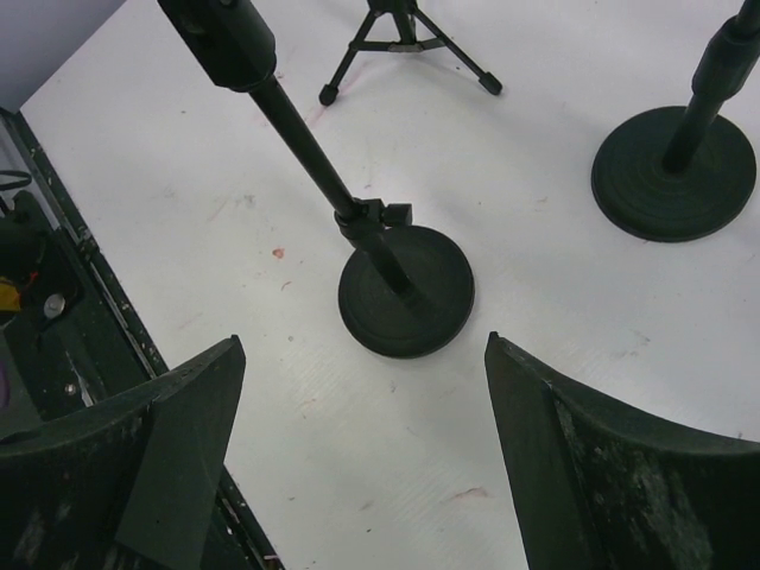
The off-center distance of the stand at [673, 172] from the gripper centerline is 22.5 cm to the right.
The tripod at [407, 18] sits 37.8 cm from the gripper's fingertips.
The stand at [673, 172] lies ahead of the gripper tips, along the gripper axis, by 20.6 cm.
